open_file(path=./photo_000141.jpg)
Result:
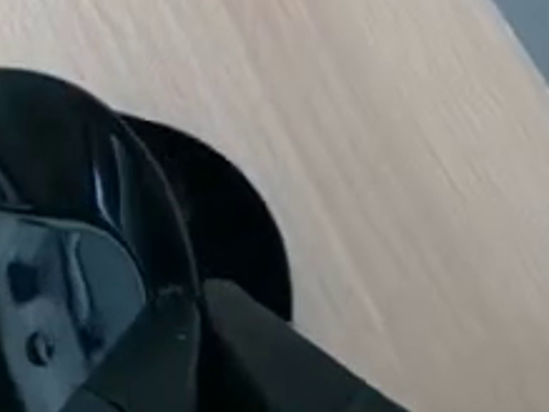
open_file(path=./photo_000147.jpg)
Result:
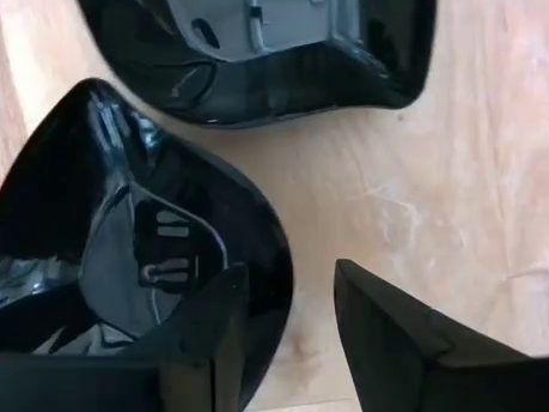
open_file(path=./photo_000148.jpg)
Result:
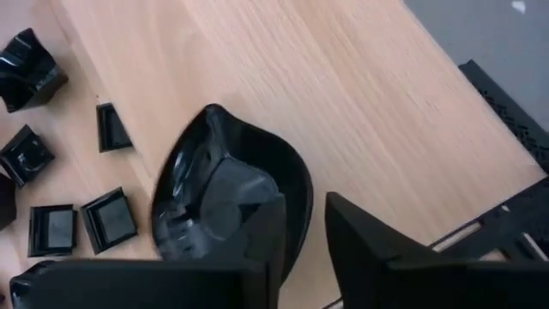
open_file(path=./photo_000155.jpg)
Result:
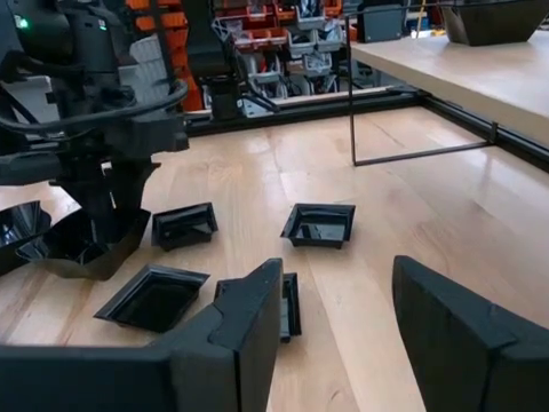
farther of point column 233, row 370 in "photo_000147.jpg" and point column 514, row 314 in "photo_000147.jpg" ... point column 514, row 314 in "photo_000147.jpg"
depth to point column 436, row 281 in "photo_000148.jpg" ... 43 millimeters
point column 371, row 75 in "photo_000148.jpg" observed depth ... 171 millimeters
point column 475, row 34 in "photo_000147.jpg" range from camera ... 116 millimeters
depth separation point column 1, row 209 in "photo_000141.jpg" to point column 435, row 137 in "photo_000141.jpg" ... 79 millimeters
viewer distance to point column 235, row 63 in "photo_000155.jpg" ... 607 millimeters
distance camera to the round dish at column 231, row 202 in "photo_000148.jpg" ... 145 millimeters
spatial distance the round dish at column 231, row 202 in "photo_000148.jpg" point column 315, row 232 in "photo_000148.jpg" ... 54 millimeters
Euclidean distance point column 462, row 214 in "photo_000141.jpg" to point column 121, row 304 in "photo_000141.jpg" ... 98 millimeters
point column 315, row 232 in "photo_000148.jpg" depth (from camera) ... 165 millimeters
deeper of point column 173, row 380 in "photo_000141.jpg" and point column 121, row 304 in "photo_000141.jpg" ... point column 121, row 304 in "photo_000141.jpg"
